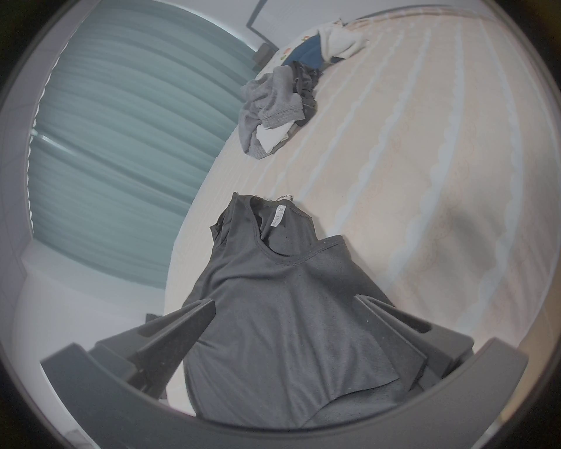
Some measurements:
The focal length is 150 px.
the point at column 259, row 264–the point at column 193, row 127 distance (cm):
150.5
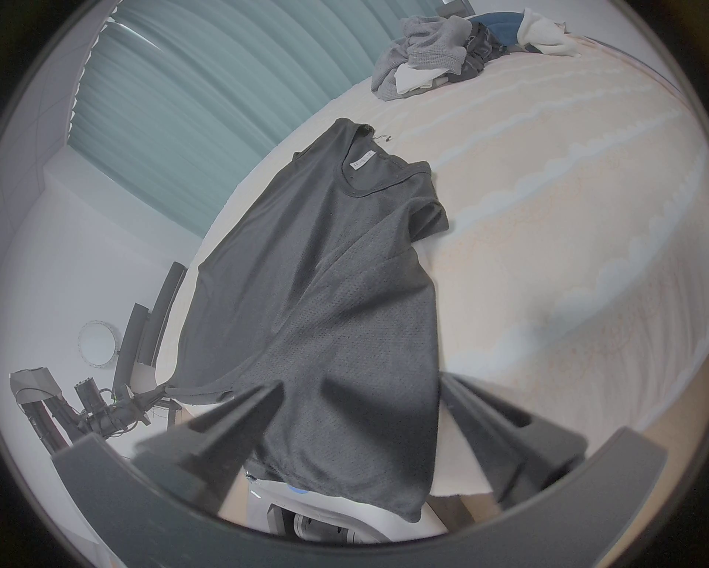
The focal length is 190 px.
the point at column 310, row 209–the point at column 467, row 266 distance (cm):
18.7
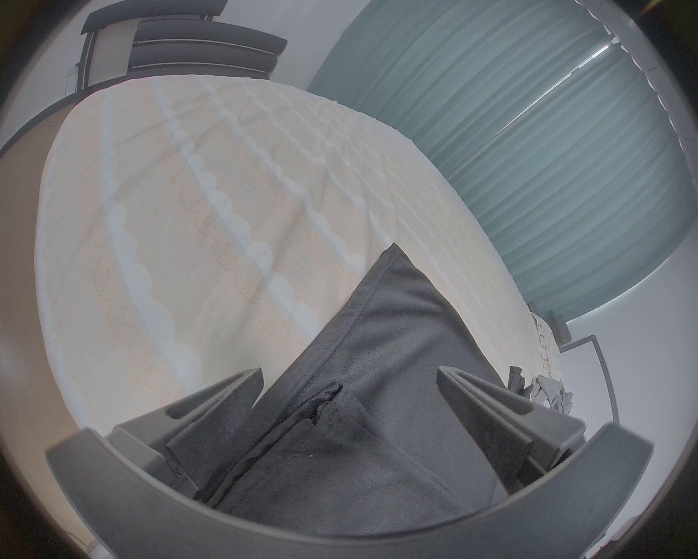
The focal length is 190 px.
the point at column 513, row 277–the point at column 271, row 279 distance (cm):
183.3
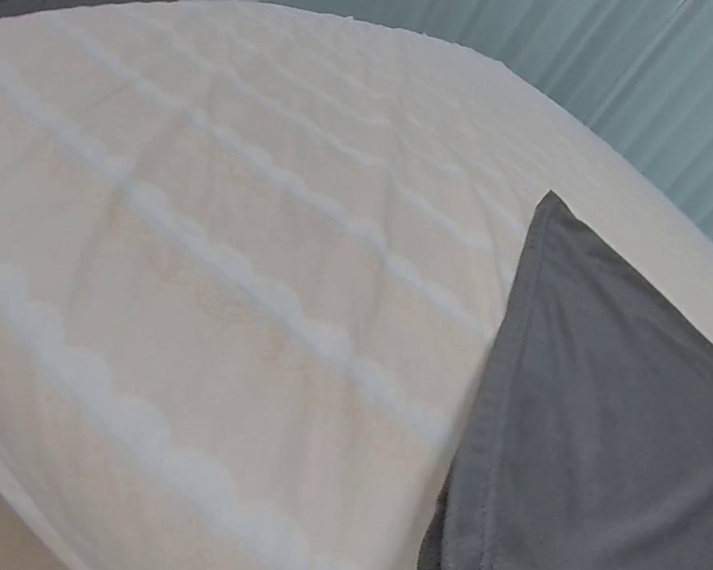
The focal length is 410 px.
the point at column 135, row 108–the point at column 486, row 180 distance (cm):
28.5
